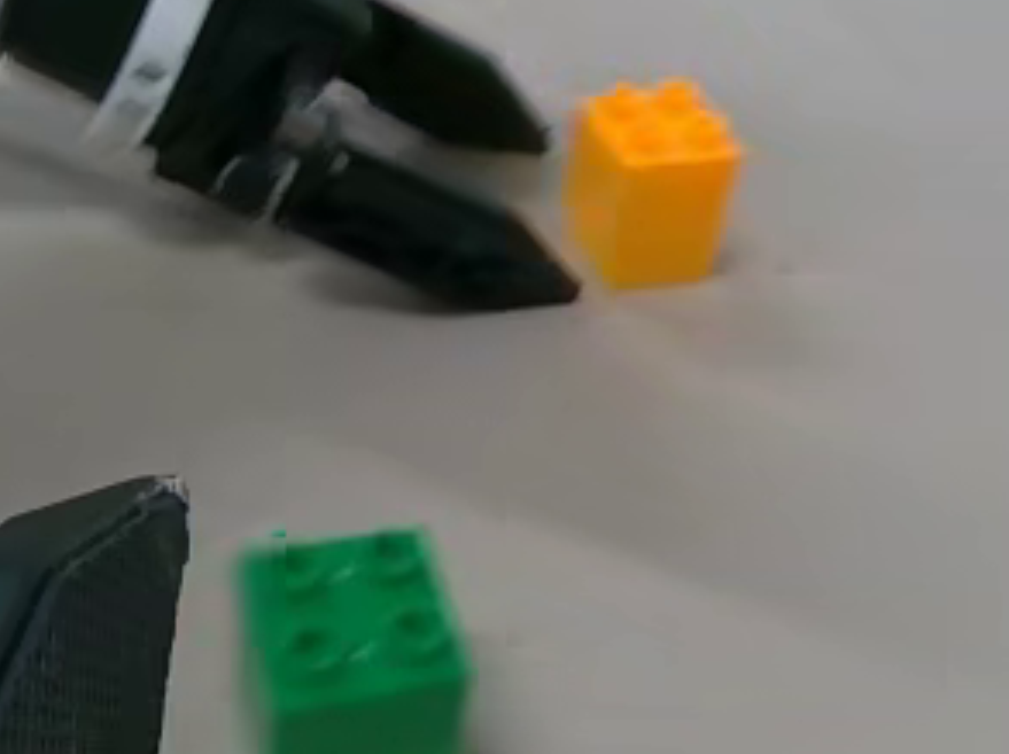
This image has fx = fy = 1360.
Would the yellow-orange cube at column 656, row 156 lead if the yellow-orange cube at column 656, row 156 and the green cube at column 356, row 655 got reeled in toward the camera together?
No.
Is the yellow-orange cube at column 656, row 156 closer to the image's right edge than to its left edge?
Yes.
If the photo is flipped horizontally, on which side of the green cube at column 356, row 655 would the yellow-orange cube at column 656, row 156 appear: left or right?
Left.
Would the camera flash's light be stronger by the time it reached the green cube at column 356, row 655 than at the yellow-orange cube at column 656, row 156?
Yes.
